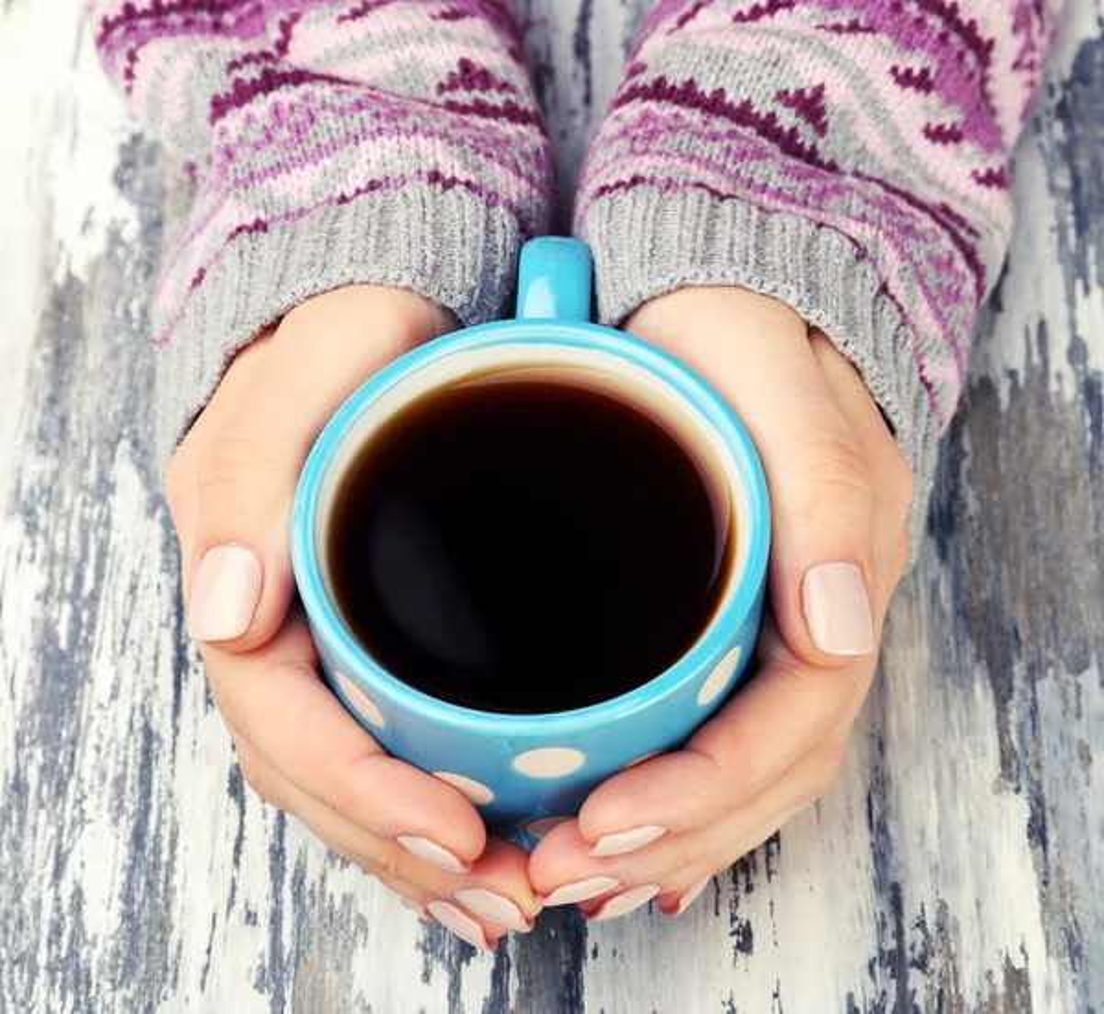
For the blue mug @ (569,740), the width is 87 mm.
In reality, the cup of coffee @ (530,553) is 91 mm wide.
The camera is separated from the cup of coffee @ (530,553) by 340 mm.
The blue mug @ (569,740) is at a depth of 305 mm.
